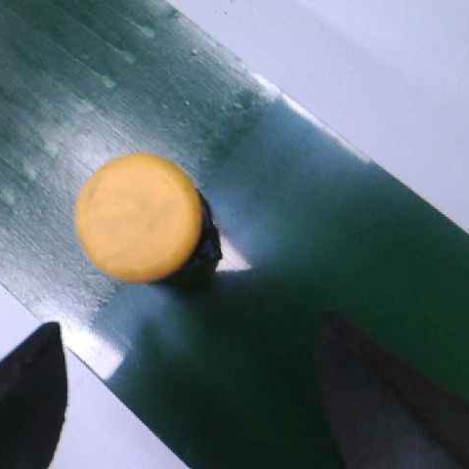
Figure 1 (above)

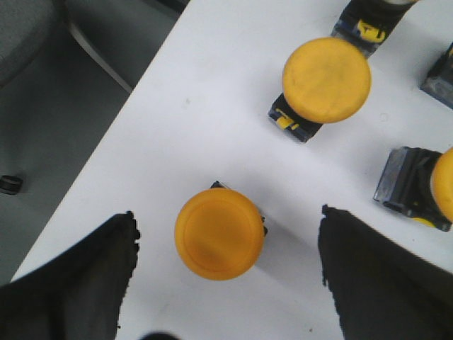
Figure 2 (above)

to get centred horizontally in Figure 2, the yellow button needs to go left.
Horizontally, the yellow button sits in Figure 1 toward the left.
